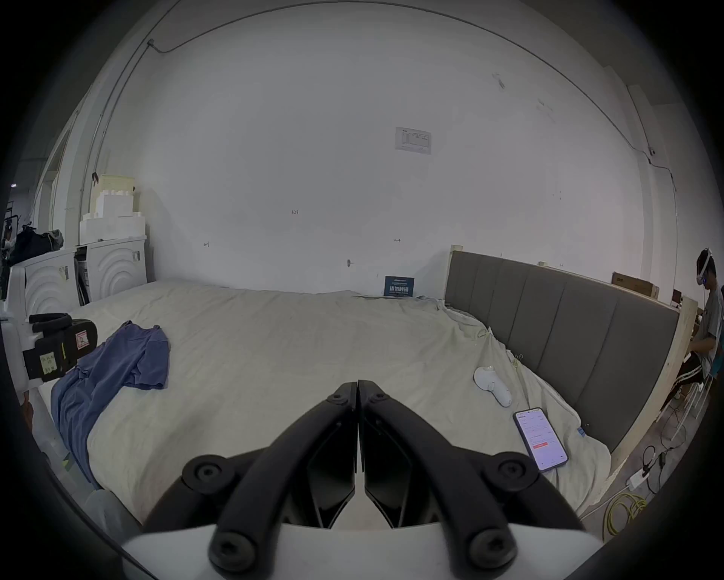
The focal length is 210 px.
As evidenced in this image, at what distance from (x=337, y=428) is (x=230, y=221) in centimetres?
144.4

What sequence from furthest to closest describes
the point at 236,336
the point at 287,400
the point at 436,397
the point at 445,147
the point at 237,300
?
the point at 445,147, the point at 237,300, the point at 236,336, the point at 436,397, the point at 287,400

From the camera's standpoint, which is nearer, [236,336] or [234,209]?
[236,336]

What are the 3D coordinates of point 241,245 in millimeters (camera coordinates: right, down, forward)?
(-757, -282, 1185)

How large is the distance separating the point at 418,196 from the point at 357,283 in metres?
0.63

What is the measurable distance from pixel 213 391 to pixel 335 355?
12.87 inches

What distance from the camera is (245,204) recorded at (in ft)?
3.70

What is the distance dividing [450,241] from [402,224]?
319 mm

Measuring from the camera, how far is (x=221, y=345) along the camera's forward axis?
52.8cm

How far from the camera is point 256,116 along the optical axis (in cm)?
98.0

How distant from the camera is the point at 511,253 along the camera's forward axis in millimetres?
1231

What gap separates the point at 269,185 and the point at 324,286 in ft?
2.31

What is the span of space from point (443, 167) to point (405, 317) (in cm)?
93.9

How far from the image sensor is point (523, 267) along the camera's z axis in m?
0.55

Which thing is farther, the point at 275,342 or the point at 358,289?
the point at 358,289

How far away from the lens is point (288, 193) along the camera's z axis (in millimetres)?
1128

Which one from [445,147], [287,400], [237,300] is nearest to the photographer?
[287,400]

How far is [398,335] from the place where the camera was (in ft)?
2.29

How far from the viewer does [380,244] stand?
3.978ft

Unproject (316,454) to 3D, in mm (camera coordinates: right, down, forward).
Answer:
(-15, 54, 56)

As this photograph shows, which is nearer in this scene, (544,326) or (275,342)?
(544,326)

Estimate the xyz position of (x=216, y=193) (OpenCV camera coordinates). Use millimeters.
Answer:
(-952, -635, 1098)

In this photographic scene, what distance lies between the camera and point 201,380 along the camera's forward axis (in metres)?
0.38
